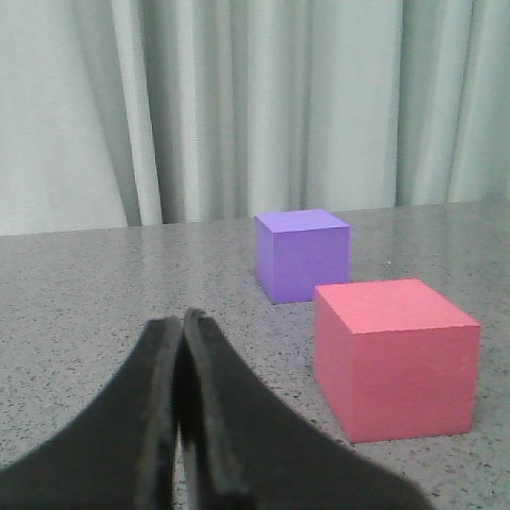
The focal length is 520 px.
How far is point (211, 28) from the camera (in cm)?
63.2
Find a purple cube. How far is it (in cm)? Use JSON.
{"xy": [302, 244], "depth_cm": 40.4}
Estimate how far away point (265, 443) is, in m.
0.065
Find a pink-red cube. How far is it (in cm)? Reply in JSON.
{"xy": [396, 347], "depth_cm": 24.3}
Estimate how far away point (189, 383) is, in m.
0.098
